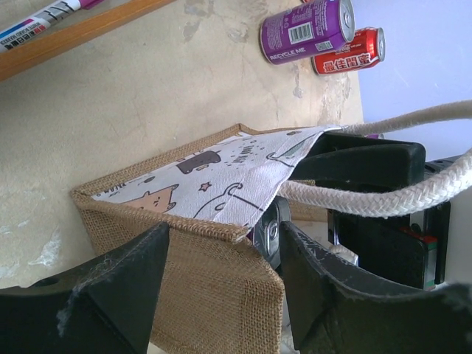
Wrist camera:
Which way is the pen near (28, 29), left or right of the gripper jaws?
left
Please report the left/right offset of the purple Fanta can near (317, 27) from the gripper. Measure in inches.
4.1in right
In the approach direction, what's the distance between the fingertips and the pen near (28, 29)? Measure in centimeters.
approximately 11.4cm
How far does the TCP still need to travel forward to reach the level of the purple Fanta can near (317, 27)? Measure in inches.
approximately 11.2in
